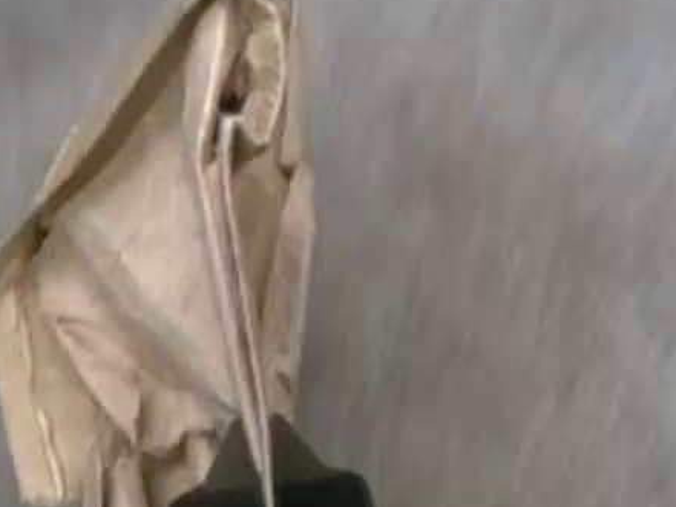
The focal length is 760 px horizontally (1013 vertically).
Of the surface at x=508, y=452 and the wrapper seen at x=155, y=297, the lower depth value goes to the wrapper seen at x=155, y=297.
The camera sees the surface at x=600, y=325 at a depth of 0.215 m.
Relative to the surface at x=80, y=418, the surface at x=646, y=117 is further back by 0.111 m.
The surface at x=650, y=81 lies at roughly 0.261 m from the camera.
Checking the surface at x=80, y=386 against the surface at x=578, y=140, the farther from the camera turns out to be the surface at x=578, y=140.
The real-world distance between the wrapper seen at x=155, y=297 and the surface at x=600, y=325 is approximately 0.132 m.
